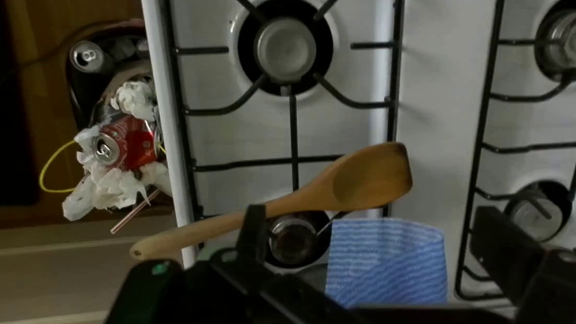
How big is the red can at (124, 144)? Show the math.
Physical size ≈ 10.3 cm
Edge pixels: (96, 157), (154, 131)
Size in pixels = √((154 - 96)² + (157 - 131)²) = 64 px
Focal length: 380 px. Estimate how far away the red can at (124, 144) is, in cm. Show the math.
Depth = focal length × physical size / size in pixels = 380 × 10.3 / 64 = 61.2 cm
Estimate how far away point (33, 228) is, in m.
1.491
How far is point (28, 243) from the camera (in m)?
1.403
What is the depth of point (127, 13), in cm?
125.4
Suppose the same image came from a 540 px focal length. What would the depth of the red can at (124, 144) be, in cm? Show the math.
Depth = focal length × physical size / size in pixels = 540 × 10.3 / 64 = 86.9 cm
